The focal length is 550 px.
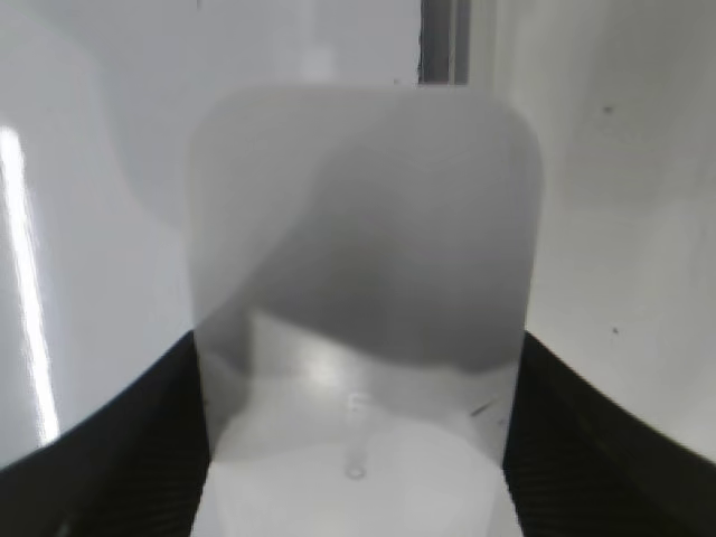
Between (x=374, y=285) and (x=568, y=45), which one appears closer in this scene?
(x=374, y=285)

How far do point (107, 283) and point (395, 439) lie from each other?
0.168 meters

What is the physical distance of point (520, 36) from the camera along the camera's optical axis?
8.11 inches

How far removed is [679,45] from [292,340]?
19.4 centimetres

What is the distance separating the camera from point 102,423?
0.267ft

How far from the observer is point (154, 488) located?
0.081m

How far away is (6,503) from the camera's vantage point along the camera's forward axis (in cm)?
6.2

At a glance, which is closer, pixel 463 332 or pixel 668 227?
pixel 463 332

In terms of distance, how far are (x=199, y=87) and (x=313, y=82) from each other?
0.141ft

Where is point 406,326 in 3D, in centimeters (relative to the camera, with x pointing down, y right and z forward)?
(1.4, 0.8, 9.9)

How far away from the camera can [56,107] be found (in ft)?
0.690

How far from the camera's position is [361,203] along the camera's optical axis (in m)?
0.092

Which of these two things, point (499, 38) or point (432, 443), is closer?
point (432, 443)

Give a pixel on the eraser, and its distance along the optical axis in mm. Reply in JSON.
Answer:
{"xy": [358, 224], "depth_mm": 93}

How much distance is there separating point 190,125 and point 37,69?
2.32 inches

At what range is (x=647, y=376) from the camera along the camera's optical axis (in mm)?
248

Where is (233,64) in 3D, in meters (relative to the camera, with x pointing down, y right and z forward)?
(-0.068, -0.047, 0.205)

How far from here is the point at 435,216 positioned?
0.306 ft
